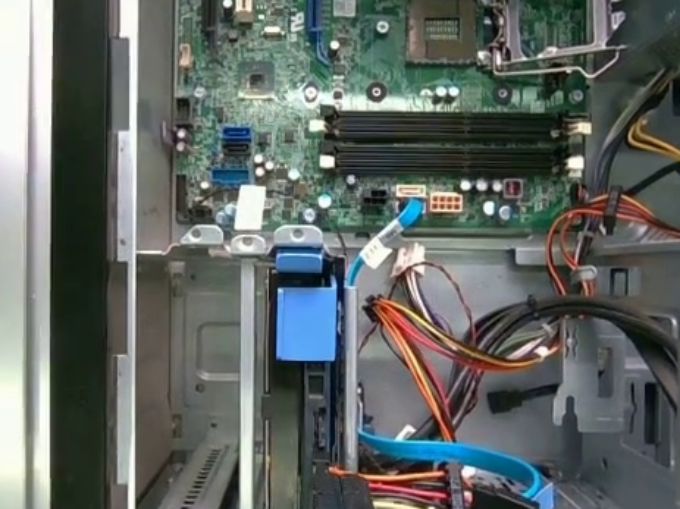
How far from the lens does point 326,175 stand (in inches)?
13.64

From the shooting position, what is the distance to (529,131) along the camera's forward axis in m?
0.348

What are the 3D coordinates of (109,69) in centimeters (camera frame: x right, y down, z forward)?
(-7.8, -6.2, 19.2)

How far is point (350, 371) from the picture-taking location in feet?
0.706

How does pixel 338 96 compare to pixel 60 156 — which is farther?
pixel 338 96

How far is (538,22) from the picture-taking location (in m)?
0.356

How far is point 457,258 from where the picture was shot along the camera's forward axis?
361 millimetres

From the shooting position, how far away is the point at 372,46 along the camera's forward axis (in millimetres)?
351

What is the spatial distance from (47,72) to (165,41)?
0.298ft

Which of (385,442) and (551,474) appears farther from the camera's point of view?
(551,474)

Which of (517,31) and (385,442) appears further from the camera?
(517,31)

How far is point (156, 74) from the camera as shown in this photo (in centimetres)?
31.3

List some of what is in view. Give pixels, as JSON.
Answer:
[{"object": "blue cable", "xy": [461, 451]}]

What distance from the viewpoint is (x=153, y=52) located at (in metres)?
0.307

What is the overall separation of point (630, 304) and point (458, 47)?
0.173m

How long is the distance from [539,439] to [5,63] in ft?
1.354

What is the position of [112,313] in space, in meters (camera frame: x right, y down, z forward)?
(-0.076, 0.020, 0.189)

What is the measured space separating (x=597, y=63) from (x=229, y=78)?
0.210m
